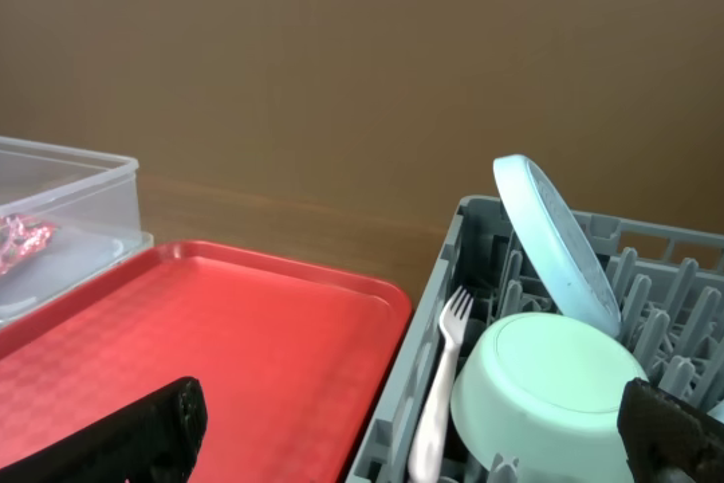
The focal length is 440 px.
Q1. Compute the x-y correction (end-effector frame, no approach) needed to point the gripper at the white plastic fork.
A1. 0.3 inches right / 5.4 inches down.

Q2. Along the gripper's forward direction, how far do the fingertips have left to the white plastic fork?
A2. 4.1 inches.

